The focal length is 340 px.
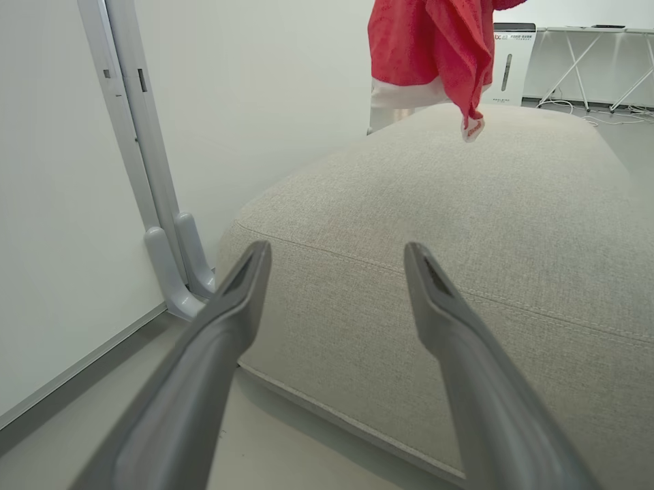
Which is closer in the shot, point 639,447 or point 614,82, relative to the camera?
point 639,447

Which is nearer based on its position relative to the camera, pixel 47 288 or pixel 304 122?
pixel 47 288

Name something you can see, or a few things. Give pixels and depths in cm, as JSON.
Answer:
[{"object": "seat", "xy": [471, 224], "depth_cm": 35.1}]

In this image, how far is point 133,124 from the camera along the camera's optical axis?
54.4cm

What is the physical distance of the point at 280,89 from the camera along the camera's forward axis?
83.1 cm

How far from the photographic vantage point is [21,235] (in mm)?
435

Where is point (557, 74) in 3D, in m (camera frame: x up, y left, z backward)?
(1.582, -2.140, -2.961)

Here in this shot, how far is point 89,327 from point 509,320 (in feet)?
2.021

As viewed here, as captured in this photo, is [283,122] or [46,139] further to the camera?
[283,122]

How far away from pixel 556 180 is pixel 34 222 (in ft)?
2.346

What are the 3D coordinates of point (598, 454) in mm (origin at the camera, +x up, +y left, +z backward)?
(-177, -229, -272)

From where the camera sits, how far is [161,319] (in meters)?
0.738

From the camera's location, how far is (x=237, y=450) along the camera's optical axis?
1.632 feet

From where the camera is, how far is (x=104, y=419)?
0.534 meters

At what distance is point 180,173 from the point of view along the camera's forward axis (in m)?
0.638

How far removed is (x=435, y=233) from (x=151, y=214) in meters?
0.505

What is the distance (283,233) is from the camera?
395 millimetres

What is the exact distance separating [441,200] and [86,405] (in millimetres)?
655
